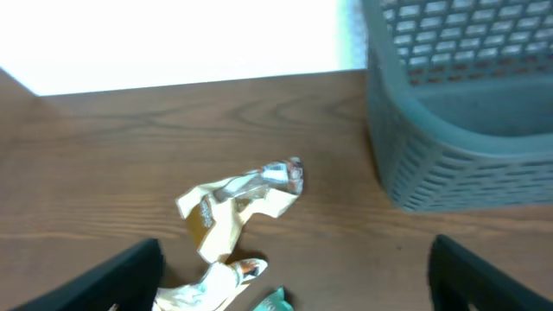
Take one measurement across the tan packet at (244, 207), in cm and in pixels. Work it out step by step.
Real size ≈ 20.2 cm
Edge pixels: (189, 233), (302, 181)
Size in pixels = √((302 - 189)² + (233 - 181)²) = 124 px
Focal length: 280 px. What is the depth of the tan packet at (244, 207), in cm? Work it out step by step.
Distance = focal length × real size / size in pixels = 280 × 20.2 / 124 = 45.6 cm
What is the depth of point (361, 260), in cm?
41.4
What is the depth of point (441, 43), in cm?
44.7
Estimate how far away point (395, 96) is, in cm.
21.0
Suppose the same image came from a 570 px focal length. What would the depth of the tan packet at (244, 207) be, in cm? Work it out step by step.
Distance = focal length × real size / size in pixels = 570 × 20.2 / 124 = 92.9 cm
